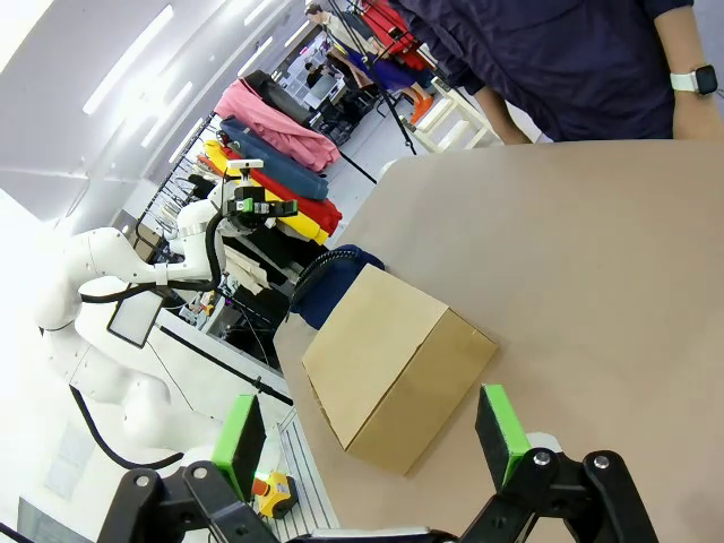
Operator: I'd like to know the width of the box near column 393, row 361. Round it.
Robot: Close to 18 cm.
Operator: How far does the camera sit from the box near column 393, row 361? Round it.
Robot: 41 cm, roughly.
